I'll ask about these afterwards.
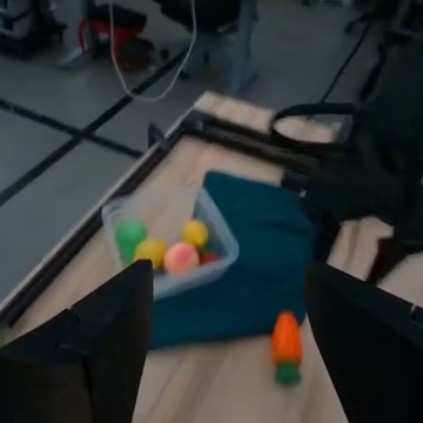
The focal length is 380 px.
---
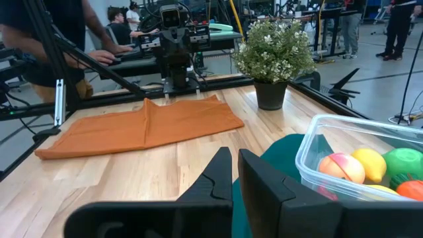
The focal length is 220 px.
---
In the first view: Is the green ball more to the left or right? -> Left
